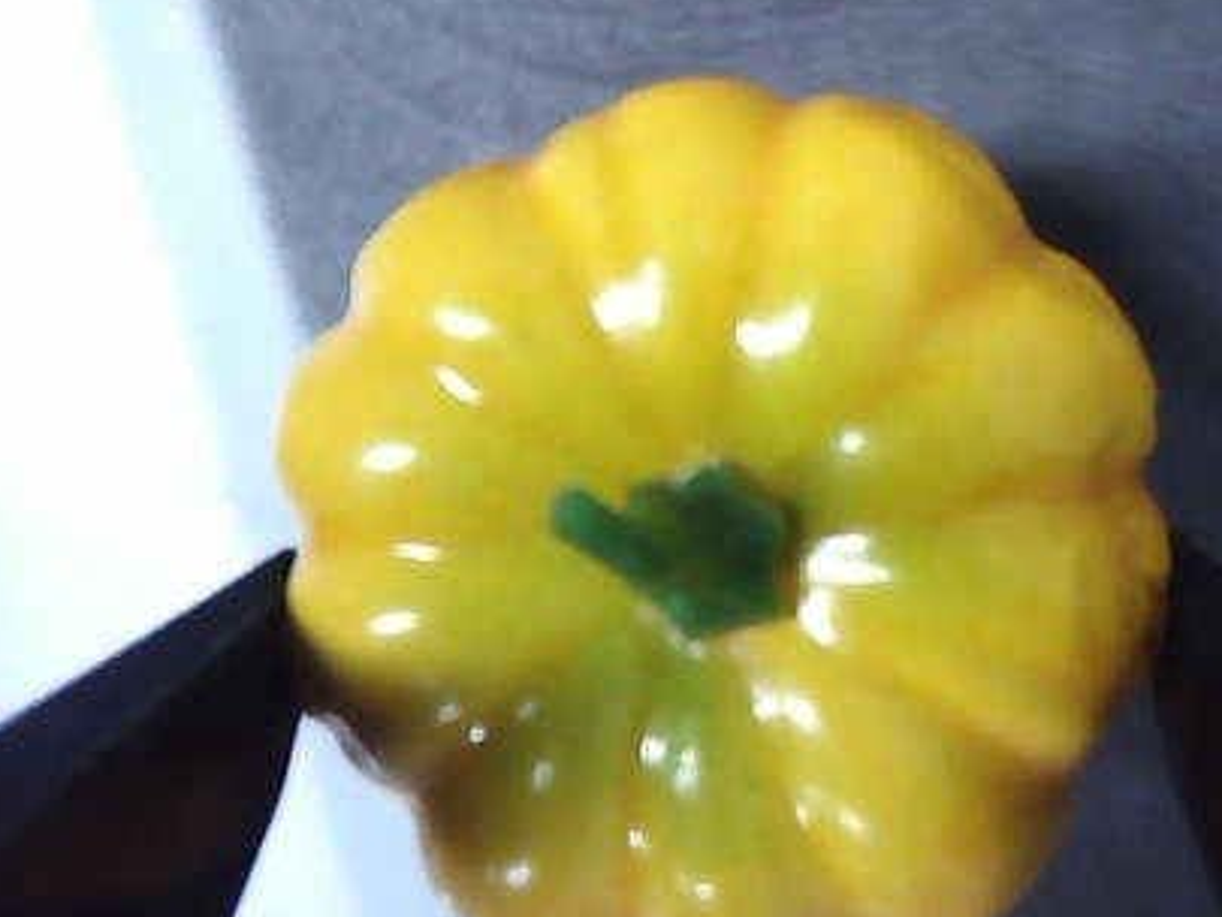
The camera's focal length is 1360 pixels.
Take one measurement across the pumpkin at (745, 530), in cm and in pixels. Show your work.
True span ≈ 6.4 cm
Edge pixels: (300, 559), (1155, 505)
Apparent span = sqrt((1155 - 300)^2 + (559 - 505)^2) = 857 px
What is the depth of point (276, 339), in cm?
19.5
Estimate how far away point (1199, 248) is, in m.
0.173
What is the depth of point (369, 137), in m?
0.192
